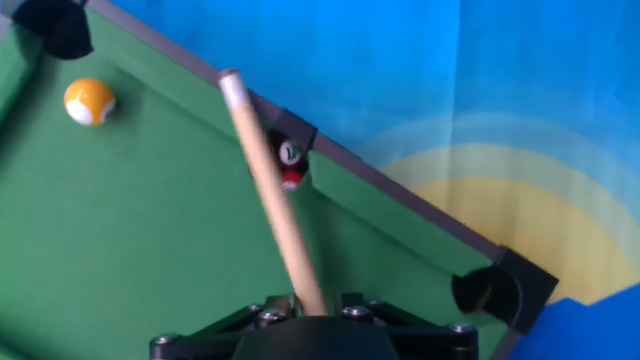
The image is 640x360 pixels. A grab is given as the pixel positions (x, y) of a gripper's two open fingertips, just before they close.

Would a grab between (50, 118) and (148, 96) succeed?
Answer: Yes

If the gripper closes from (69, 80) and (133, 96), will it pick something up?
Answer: Yes

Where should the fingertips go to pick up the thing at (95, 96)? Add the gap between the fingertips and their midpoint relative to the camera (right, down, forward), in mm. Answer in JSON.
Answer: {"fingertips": [[89, 143], [106, 63]], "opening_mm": 47, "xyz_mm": [-130, -42, 262]}

